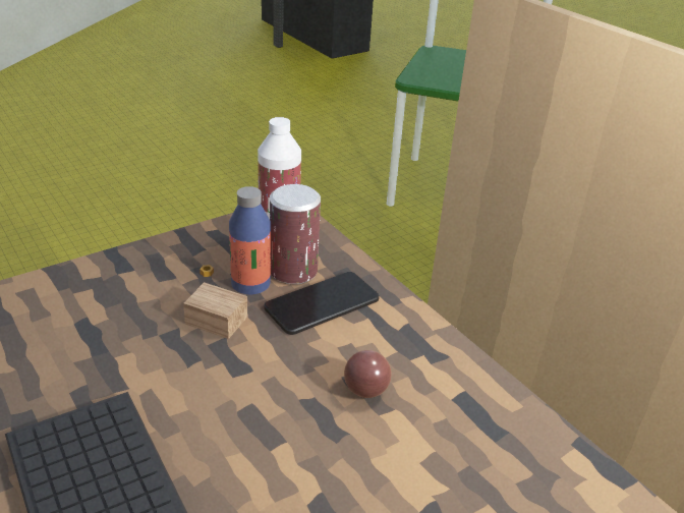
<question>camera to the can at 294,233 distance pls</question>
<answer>about 94.3 centimetres</answer>
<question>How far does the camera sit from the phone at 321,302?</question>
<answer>about 95.2 centimetres</answer>
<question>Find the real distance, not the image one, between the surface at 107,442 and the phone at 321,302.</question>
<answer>about 32.9 centimetres</answer>
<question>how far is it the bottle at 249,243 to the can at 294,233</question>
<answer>about 6.0 centimetres</answer>
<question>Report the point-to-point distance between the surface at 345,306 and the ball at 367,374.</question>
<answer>about 16.4 centimetres</answer>
